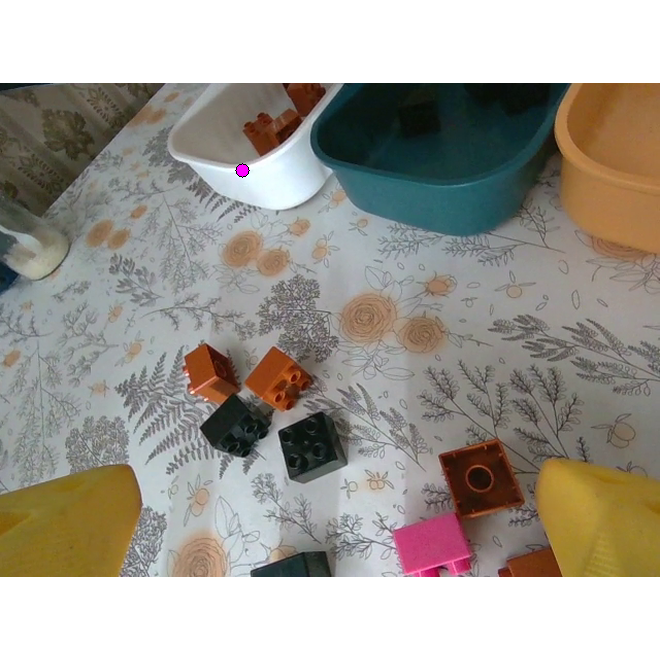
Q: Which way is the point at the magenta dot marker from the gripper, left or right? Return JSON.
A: {"answer": "left"}
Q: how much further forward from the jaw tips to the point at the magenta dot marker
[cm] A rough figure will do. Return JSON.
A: {"answer_cm": 26}
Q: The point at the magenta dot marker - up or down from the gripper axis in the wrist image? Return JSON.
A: {"answer": "up"}
